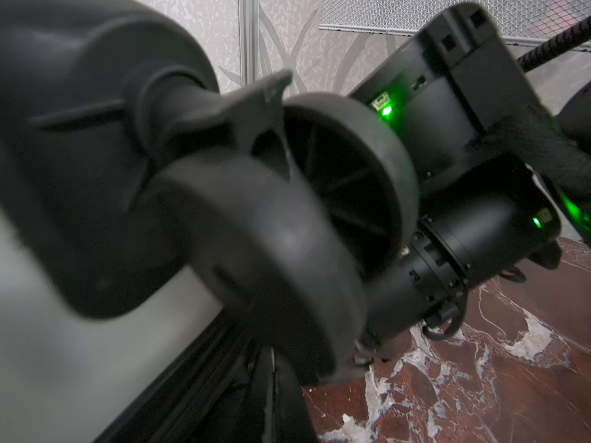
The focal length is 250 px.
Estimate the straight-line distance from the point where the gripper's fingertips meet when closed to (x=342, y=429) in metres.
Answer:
0.125

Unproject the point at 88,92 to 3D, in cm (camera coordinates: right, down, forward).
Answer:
(-4.5, -2.6, 5.1)

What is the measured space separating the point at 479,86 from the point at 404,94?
1.08 inches

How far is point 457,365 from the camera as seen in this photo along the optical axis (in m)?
0.223

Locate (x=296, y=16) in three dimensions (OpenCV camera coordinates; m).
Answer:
(-0.001, -0.417, 0.541)

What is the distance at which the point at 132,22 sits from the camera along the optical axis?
5.6 cm

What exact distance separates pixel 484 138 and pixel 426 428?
18.6 cm

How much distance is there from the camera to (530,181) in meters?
0.123

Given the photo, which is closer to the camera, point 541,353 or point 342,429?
point 342,429

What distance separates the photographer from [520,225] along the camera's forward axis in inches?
4.88

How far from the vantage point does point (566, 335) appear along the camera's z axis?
0.844 feet

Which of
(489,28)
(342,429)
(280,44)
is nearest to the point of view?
(489,28)

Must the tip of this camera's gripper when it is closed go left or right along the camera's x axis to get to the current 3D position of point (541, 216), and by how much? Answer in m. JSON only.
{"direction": "right", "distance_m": 0.120}

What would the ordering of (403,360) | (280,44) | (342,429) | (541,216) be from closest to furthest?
(541,216), (342,429), (403,360), (280,44)

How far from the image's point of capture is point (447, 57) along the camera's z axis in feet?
0.329

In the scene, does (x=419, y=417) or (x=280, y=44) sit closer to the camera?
(x=419, y=417)

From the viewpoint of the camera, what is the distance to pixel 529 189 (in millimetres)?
123

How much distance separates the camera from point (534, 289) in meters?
0.299

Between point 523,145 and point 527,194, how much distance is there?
2.9 centimetres

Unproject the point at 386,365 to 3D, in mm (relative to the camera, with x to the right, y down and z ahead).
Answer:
(75, 112, 214)

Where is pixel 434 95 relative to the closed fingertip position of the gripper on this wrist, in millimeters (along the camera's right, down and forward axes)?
(65, -99, 13)

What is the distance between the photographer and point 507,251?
0.127 m

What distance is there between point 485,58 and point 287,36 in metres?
0.587

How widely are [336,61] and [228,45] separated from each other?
0.270 metres

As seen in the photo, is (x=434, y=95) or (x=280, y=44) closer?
(x=434, y=95)

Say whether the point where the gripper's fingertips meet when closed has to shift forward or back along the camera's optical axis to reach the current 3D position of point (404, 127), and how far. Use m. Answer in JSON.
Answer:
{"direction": "forward", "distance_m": 0.017}

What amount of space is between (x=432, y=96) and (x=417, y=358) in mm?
201
